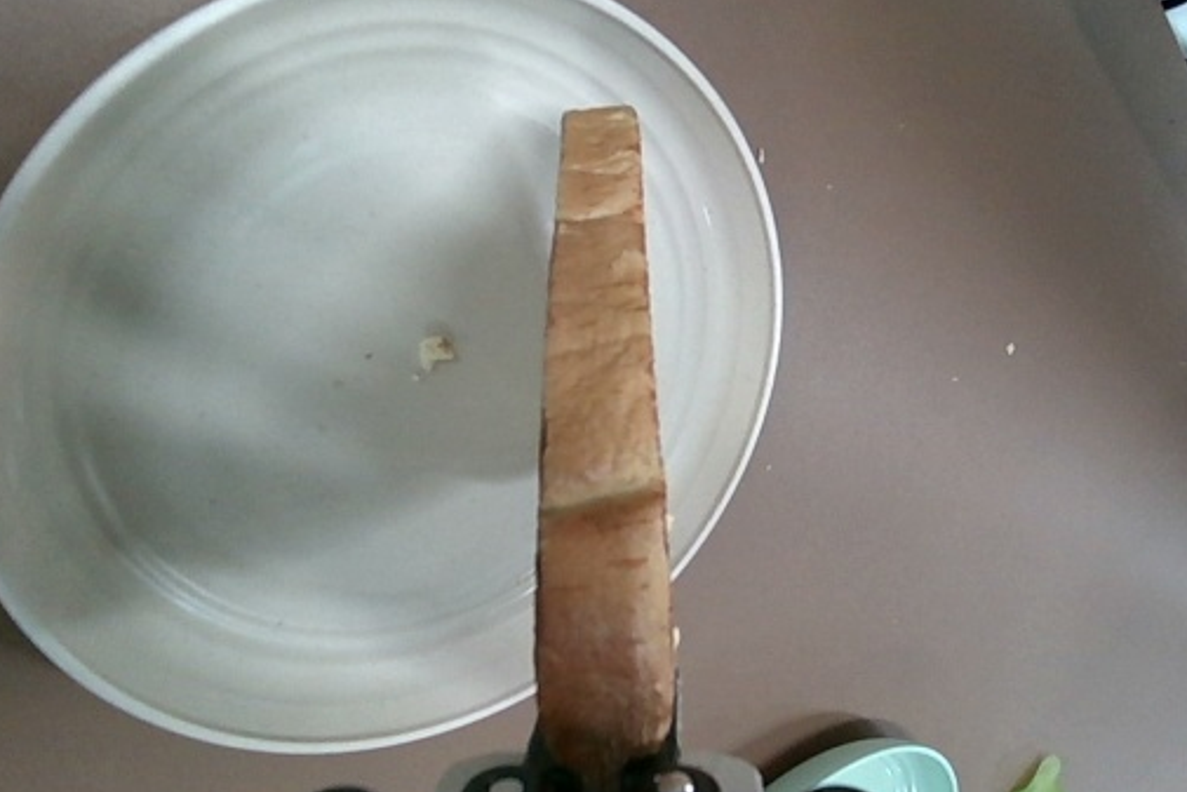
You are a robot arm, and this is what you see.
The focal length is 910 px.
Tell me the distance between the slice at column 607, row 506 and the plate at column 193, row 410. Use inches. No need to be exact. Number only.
5
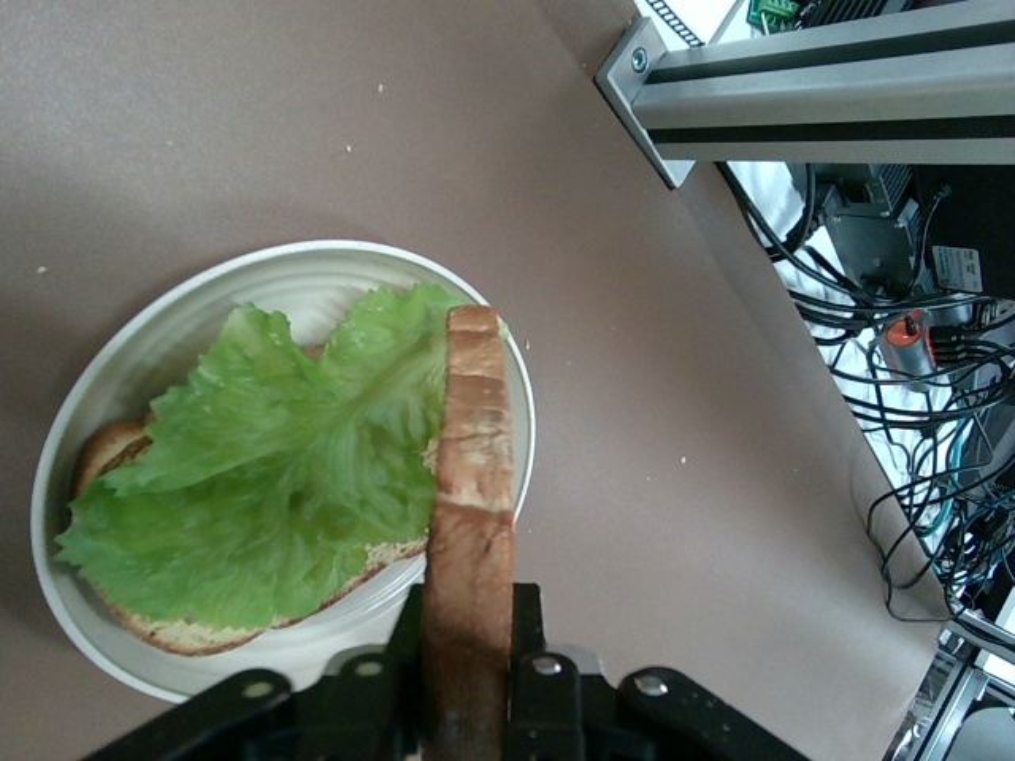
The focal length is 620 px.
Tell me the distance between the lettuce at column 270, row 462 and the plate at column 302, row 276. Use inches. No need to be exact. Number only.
3
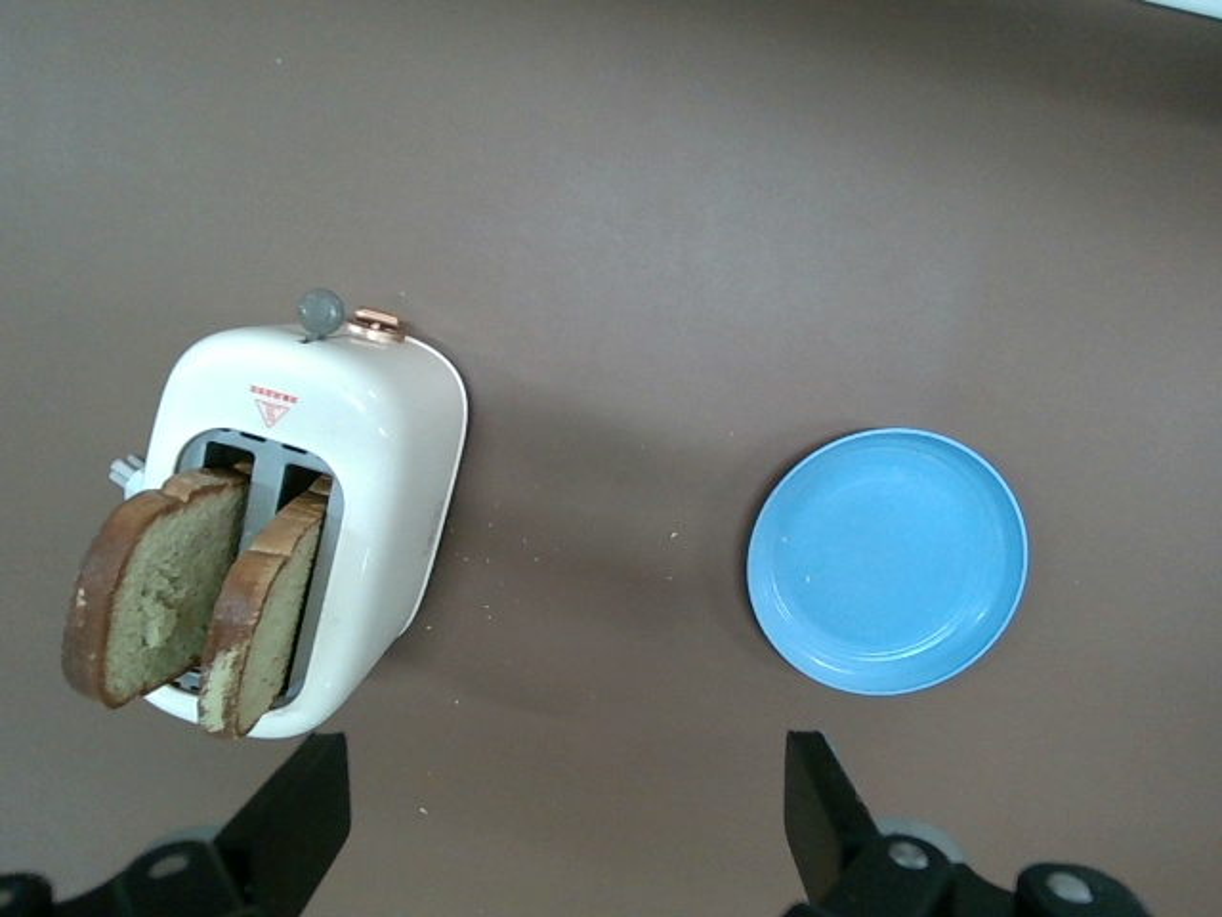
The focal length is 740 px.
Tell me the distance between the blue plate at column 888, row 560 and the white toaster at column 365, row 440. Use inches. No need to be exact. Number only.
15
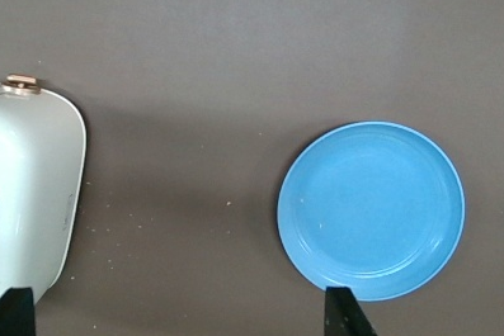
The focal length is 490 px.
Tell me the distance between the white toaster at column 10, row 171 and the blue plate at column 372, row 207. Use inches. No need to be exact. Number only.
15
